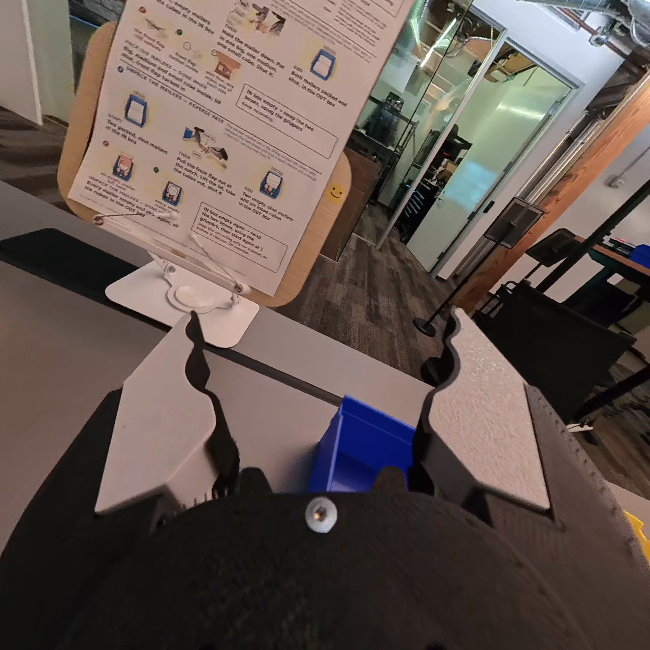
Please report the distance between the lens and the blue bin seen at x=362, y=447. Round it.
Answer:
0.41 m
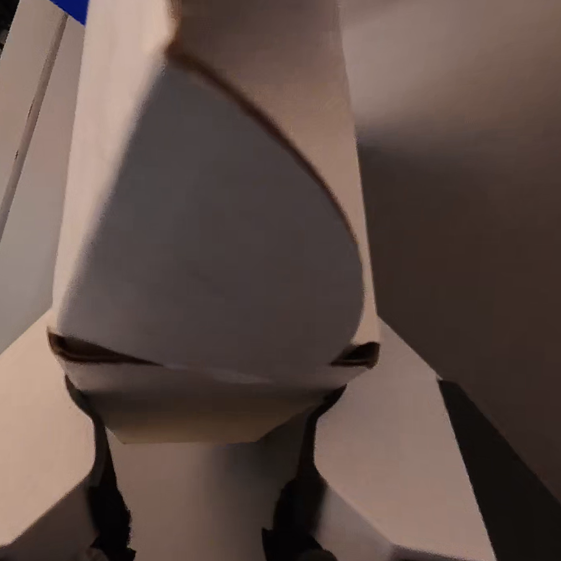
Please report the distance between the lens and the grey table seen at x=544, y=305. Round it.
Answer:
0.13 m
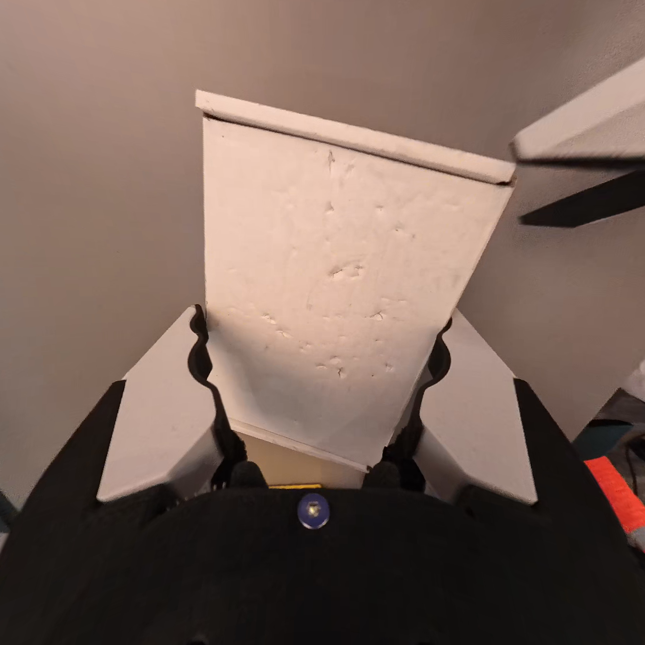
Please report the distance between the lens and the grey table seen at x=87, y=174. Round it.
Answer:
0.14 m
